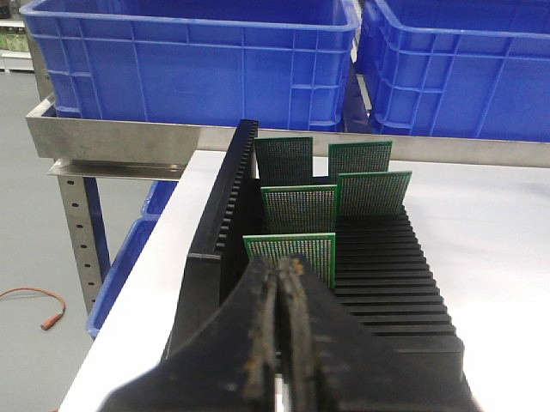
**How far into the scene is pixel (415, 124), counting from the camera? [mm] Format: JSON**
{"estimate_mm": 585}

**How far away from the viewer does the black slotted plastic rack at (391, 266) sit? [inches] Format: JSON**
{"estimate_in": 13.6}

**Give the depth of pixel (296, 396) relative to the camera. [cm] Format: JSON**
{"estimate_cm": 7.7}

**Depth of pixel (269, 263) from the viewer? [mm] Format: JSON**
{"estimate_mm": 109}

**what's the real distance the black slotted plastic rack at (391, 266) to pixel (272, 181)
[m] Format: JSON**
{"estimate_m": 0.162}

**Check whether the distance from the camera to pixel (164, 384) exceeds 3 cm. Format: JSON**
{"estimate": true}

